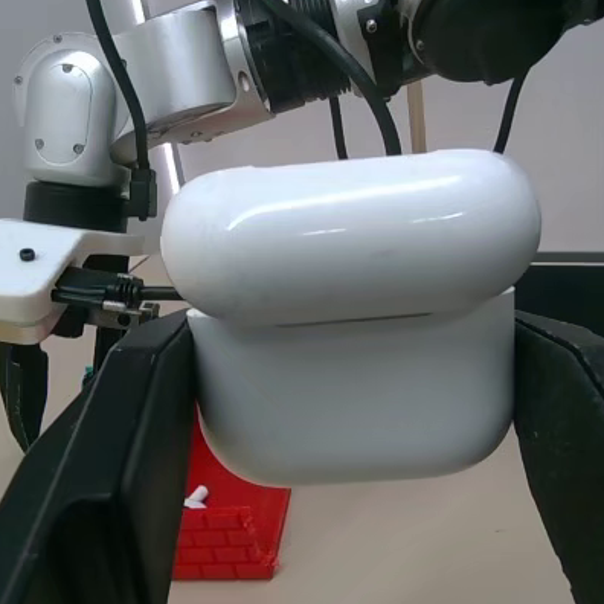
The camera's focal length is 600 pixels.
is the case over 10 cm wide no
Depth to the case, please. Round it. 9 cm
